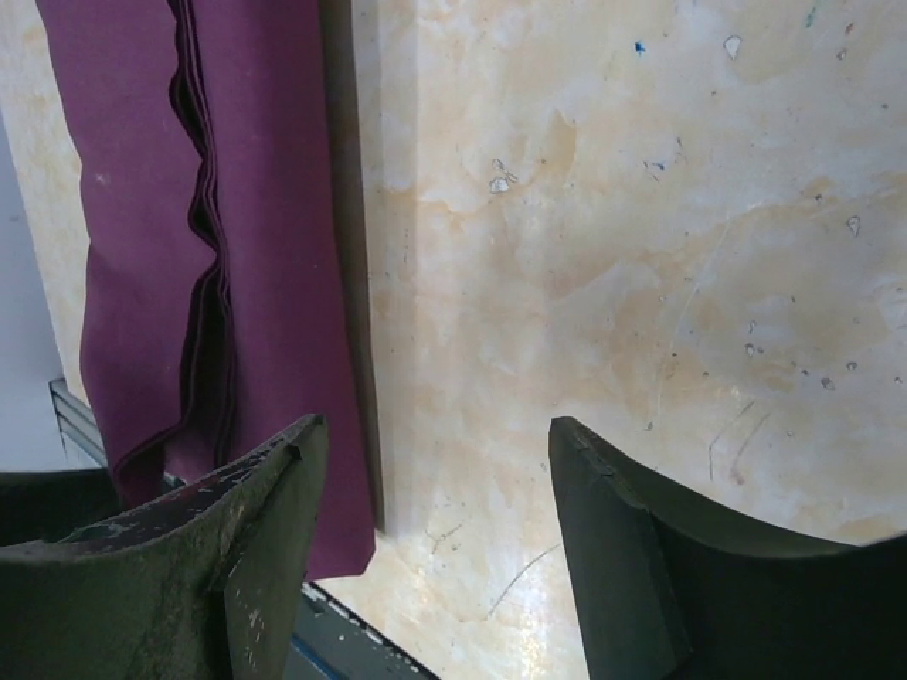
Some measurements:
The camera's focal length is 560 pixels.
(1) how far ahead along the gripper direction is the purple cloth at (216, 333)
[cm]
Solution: Around 9.0 cm forward.
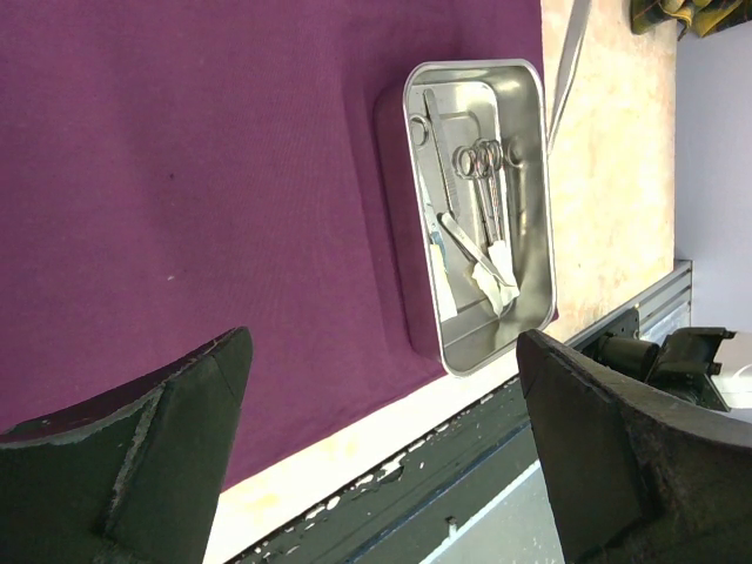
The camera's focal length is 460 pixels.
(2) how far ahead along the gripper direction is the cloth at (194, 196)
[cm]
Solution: Around 13.0 cm forward.
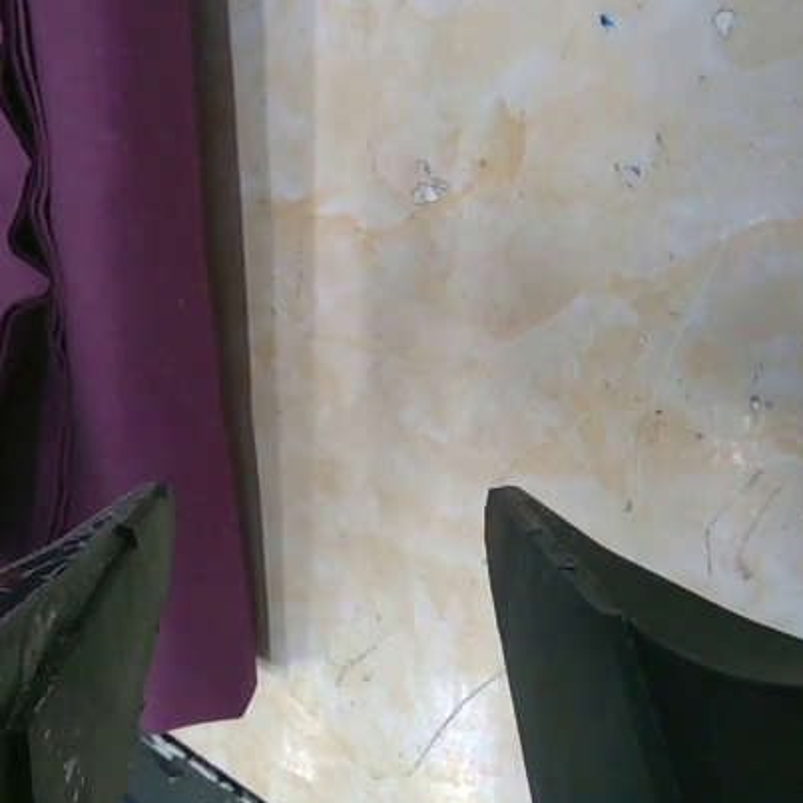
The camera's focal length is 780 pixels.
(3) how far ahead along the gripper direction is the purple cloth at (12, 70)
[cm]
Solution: Around 14.0 cm forward.
